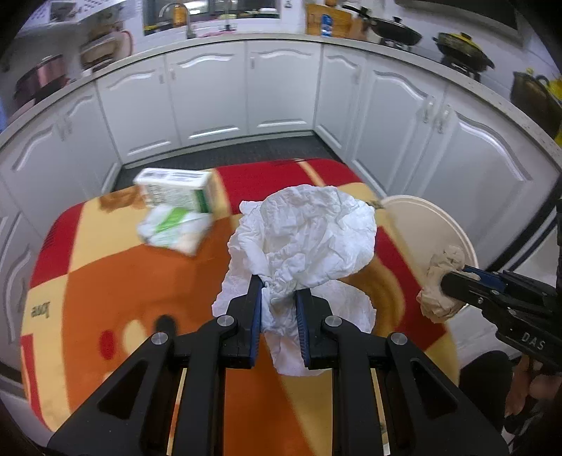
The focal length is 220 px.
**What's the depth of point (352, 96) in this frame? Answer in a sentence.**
The distance from the camera to point (352, 96) is 0.901 metres.

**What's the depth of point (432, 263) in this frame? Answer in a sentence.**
The distance from the camera to point (432, 263) is 0.134 metres.

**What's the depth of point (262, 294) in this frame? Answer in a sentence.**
The distance from the camera to point (262, 294) is 0.096 metres.

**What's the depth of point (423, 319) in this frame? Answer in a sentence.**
The distance from the camera to point (423, 319) is 0.174 metres.

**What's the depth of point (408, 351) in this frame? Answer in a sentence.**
The distance from the camera to point (408, 351) is 0.054 metres.

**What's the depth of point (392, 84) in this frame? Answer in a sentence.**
The distance from the camera to point (392, 84) is 0.622 metres.

